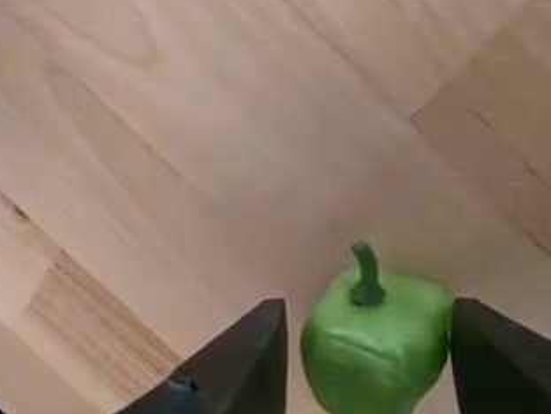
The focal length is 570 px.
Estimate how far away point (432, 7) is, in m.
0.102
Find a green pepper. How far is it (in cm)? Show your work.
Pixel: (370, 354)
Edge pixels: (315, 306), (436, 383)
Size in pixels = √((436 - 315)² + (383 - 306)²) = 143 px
Actual size ≈ 2.6 cm
Depth = focal length · actual size / size in pixels = 570 · 2.6 / 143 = 10.4 cm
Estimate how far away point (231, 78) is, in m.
0.123
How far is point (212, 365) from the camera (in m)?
0.076
